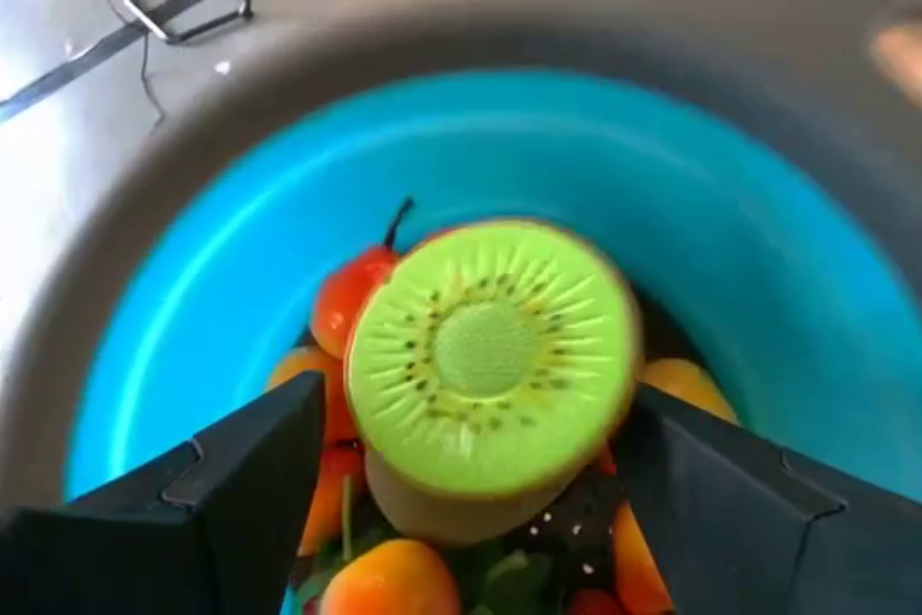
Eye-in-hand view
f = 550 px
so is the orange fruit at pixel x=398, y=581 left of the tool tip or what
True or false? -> True.
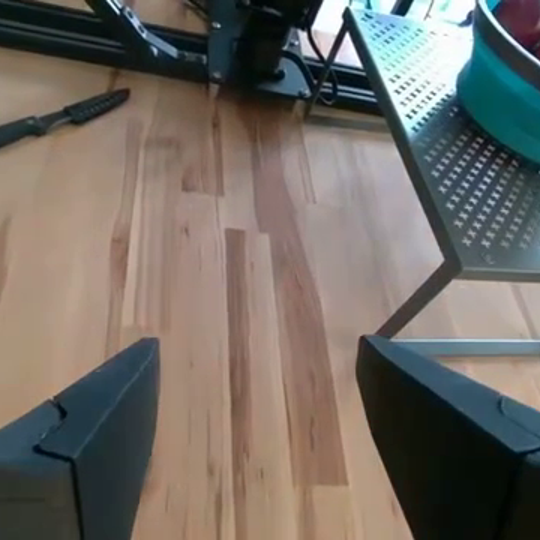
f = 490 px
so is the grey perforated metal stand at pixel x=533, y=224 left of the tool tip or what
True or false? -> False.
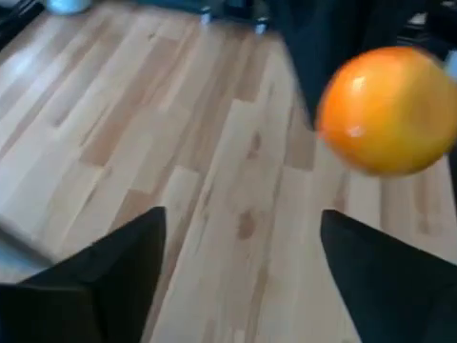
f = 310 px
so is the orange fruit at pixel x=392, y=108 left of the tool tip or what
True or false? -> False.
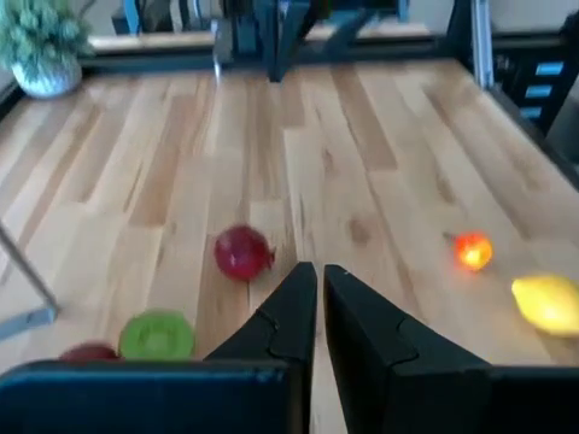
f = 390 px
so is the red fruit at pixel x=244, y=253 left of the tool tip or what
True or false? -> True.
